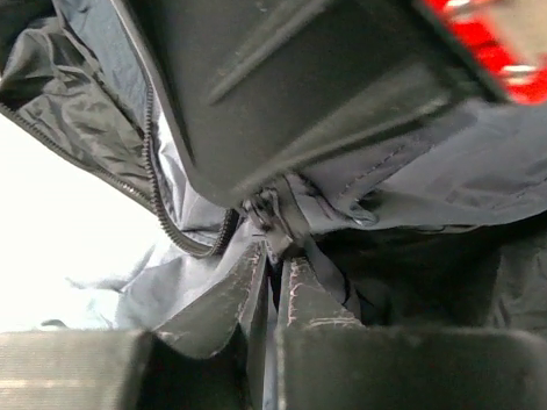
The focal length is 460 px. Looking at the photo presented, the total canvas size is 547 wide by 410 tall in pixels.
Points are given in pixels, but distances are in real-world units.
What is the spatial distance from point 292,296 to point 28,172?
38.2 centimetres

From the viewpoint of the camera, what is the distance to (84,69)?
421mm

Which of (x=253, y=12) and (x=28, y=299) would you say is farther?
(x=28, y=299)

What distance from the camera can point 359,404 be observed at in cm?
3.1

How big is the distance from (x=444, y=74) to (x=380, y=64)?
0.042 feet

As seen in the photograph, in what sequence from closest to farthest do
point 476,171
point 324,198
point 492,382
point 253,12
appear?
point 492,382
point 253,12
point 324,198
point 476,171

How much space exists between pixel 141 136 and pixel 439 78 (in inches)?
14.38

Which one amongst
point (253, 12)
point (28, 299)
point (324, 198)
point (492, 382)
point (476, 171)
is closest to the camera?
point (492, 382)

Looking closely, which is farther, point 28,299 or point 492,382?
point 28,299

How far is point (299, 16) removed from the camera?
0.07m

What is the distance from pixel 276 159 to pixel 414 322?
21.4 centimetres

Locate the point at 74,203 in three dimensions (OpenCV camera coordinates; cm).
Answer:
(-17.2, -0.1, 40.2)

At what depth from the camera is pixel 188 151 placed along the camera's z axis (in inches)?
4.34

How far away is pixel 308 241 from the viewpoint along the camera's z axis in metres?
0.15

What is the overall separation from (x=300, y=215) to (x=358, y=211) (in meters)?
0.05

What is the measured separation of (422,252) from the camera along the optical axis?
290mm

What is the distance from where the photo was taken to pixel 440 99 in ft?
0.22

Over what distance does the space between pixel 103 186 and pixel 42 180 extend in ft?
0.19

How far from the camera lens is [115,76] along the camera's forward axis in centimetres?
38.7

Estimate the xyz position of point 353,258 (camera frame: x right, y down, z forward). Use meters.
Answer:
(0.053, 0.035, 0.298)

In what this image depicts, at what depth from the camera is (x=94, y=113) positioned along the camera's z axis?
40.6 cm

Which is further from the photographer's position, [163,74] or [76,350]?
[163,74]

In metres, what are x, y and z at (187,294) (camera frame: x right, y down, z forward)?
(-0.056, 0.058, 0.301)
